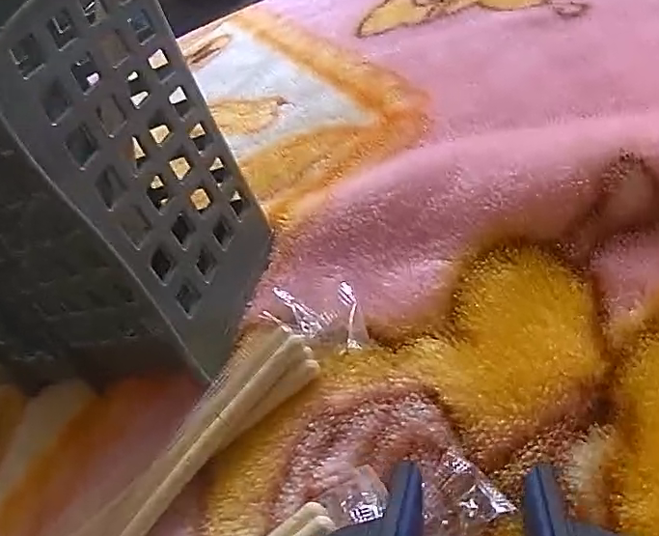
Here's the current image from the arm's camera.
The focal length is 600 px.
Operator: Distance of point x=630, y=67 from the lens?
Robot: About 209 mm.
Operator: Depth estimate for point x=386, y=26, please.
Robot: Around 345 mm.
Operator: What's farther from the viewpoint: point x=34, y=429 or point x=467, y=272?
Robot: Probably point x=34, y=429.
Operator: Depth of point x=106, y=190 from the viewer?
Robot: It's about 150 mm away.
